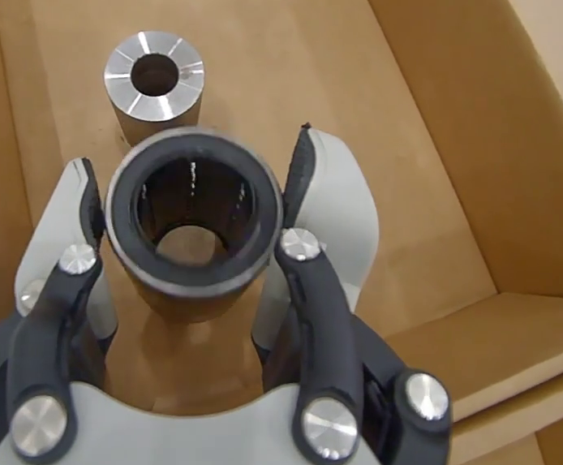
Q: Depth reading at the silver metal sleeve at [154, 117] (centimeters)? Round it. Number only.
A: 13
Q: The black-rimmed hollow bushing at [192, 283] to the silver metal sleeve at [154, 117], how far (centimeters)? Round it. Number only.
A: 6
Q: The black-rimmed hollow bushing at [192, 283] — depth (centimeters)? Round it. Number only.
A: 10
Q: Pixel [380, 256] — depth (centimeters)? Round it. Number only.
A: 19
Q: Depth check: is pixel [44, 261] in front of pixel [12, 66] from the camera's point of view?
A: yes
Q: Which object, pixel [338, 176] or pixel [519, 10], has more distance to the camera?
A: pixel [519, 10]
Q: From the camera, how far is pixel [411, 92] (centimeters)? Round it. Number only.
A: 20
